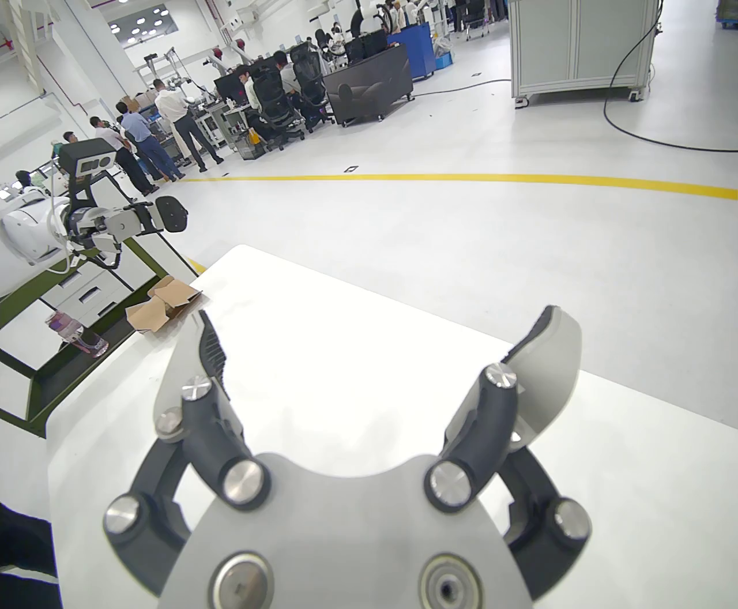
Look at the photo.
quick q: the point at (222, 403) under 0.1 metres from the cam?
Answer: Yes.
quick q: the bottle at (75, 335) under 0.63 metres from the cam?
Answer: No.
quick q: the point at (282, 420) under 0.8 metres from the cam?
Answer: Yes.
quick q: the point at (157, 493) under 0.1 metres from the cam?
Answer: Yes.
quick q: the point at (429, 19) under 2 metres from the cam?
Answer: No.
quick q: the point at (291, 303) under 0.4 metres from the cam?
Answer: No.
